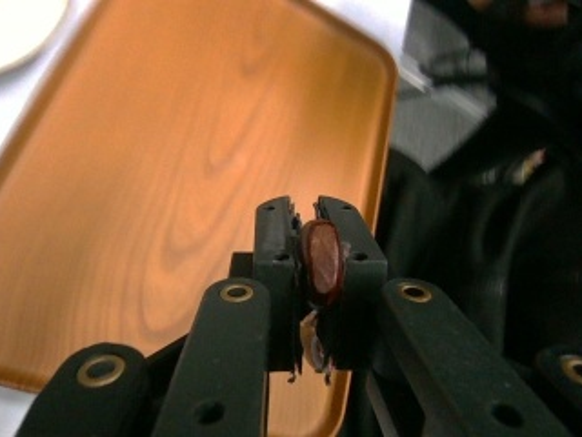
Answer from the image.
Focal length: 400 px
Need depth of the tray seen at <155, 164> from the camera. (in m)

about 0.277 m

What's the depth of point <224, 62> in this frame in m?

about 0.329 m

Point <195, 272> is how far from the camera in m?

about 0.269 m

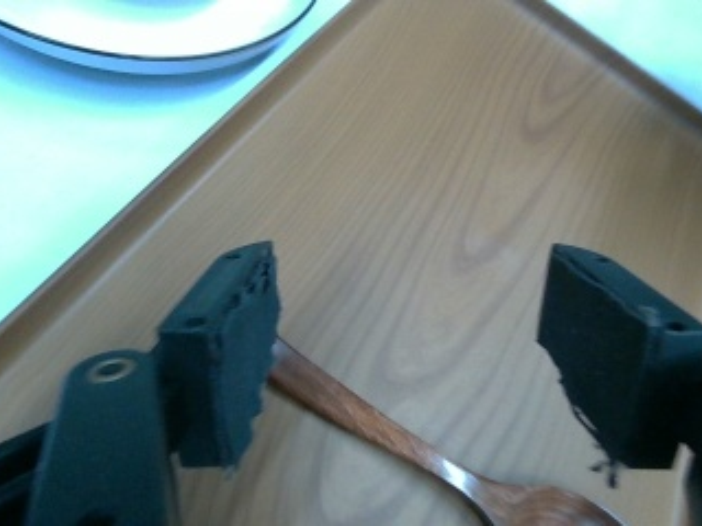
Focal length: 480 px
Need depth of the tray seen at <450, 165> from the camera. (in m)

about 0.244 m

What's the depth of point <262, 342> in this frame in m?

about 0.091 m

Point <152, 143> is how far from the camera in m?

about 0.206 m

